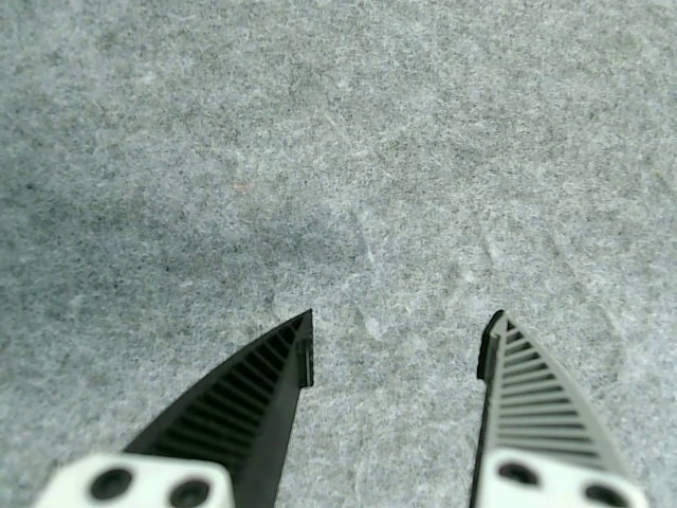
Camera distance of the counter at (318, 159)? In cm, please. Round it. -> 15 cm
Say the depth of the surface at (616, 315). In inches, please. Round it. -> 7 in
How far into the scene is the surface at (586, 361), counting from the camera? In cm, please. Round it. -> 18 cm
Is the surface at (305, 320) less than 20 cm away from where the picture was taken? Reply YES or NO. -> YES
